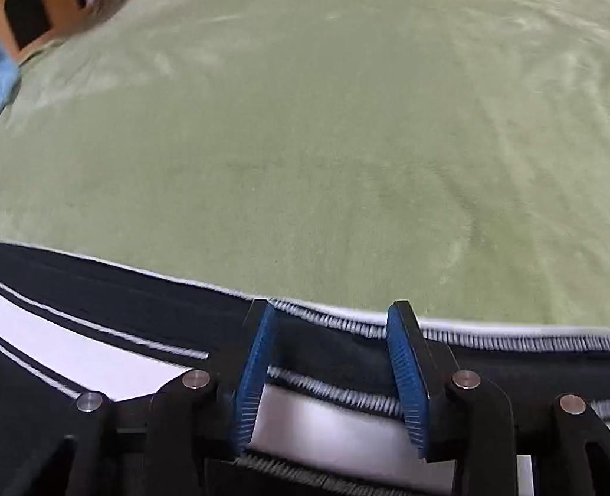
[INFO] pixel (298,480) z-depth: 12.6 centimetres
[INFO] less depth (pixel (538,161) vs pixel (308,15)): pixel (538,161)
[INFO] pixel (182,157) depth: 27.4 centimetres
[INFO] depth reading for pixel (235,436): 7.2 centimetres
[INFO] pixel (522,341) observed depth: 13.2 centimetres
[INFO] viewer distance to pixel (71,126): 35.9 centimetres
